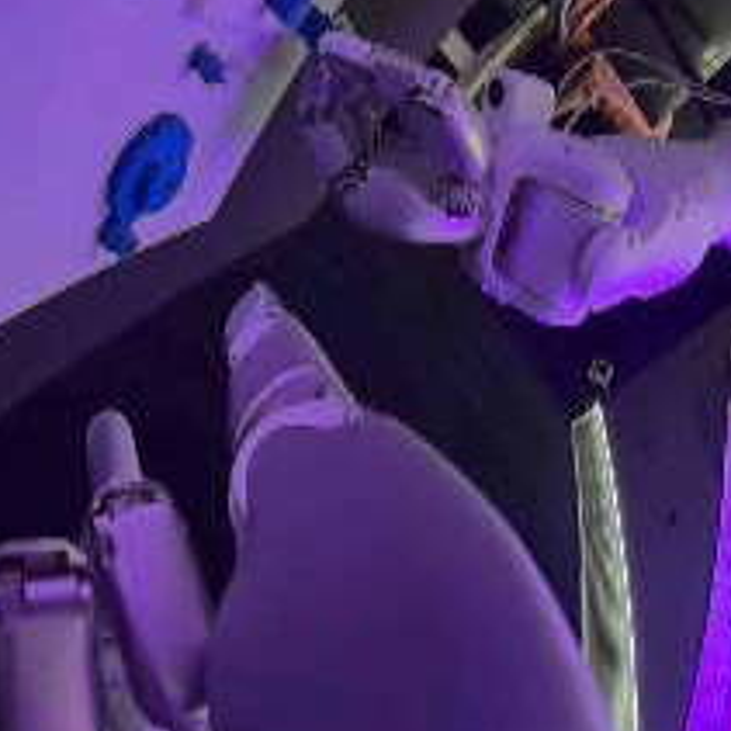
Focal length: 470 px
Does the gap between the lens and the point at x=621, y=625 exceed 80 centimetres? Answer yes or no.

Yes

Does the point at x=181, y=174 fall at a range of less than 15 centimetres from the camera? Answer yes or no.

No

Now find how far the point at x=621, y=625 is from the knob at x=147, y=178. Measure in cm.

The distance is about 200.2 centimetres.

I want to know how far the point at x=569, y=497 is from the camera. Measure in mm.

2255 millimetres, roughly.

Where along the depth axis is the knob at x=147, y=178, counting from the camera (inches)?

The camera is 9.6 inches from the knob at x=147, y=178.

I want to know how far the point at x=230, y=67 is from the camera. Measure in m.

I'd say 0.265 metres.

